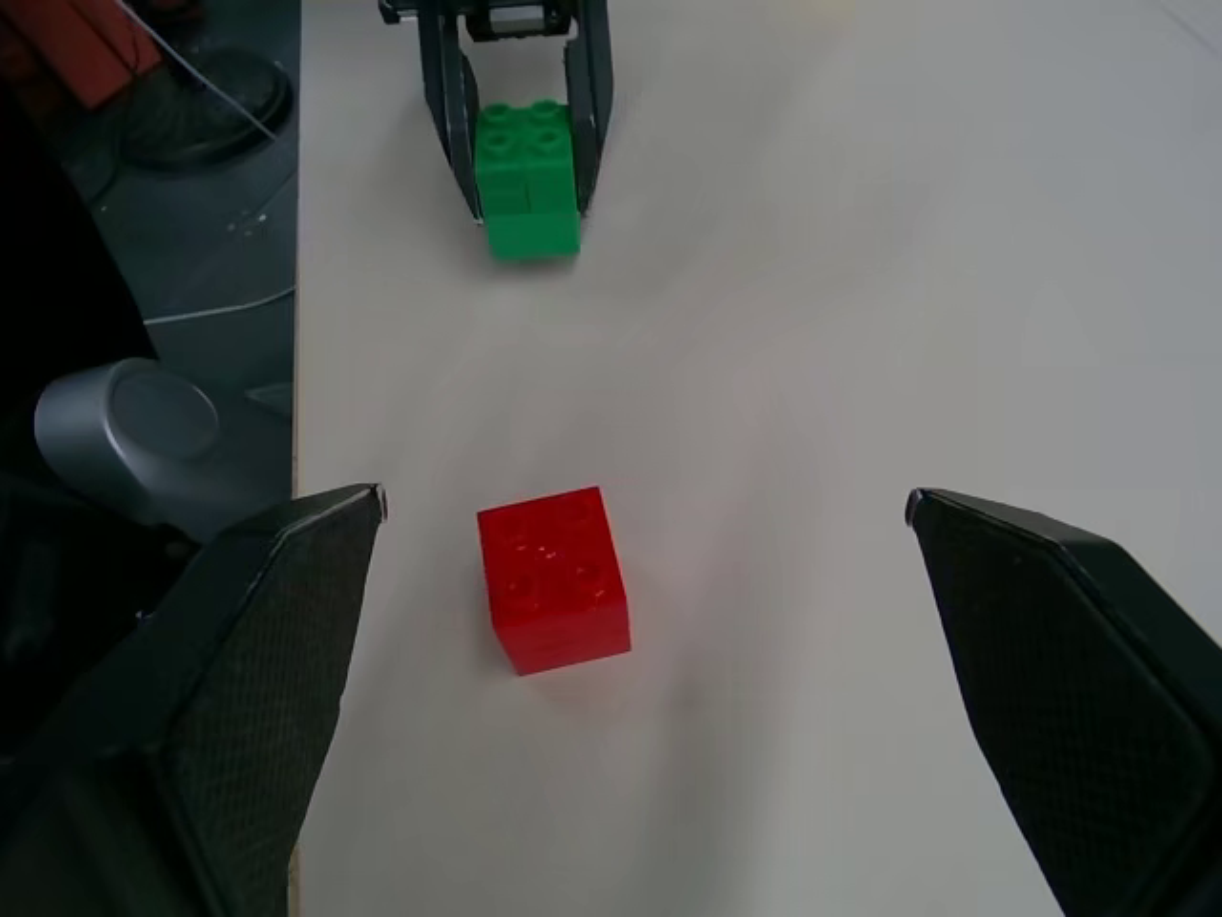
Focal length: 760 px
How wide is the red cube, so I know how far to open the claw?
3.1 cm
Give me a length estimate for the red cube.
4.4 cm
What's the camera's distance to the red cube?
17.2 cm
